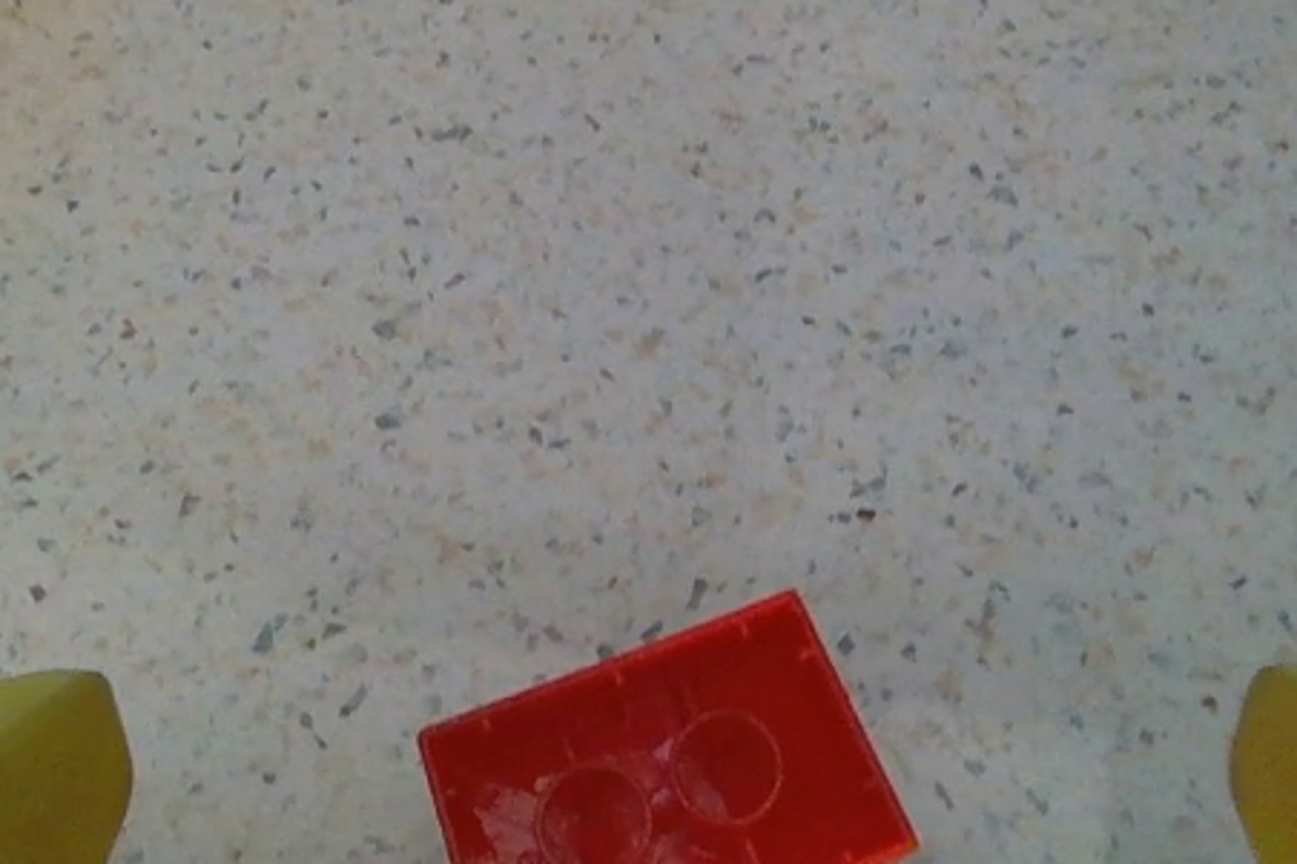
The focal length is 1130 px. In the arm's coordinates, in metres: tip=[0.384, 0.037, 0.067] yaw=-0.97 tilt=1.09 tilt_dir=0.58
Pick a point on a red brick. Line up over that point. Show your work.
Red brick: pixel (661, 787)
Going straight down, the gripper lands at: (667, 824)
Error right in the image ≈ 0.000 m
Error up in the image ≈ 0.004 m
Image right, in the arm's axes = (cos(yaw), sin(yaw)) = (cos(-0.97), sin(-0.97)) = (0.565, -0.825)
Image up, in the arm's axes = (-sin(yaw), cos(yaw)) = (0.825, 0.565)
Move = error right × image right + error up × image up = 0.000 × (0.565, -0.825) + 0.004 × (0.825, 0.565) = (0.003, 0.002) m
Target = tip + move = (0.384, 0.037) + (0.003, 0.002) = (0.387, 0.039) m
Distance to move = √(0.003² + 0.002²) = 0.004 m
Already lined up (within 0.02 m)? 0.004 < 0.02, so yes
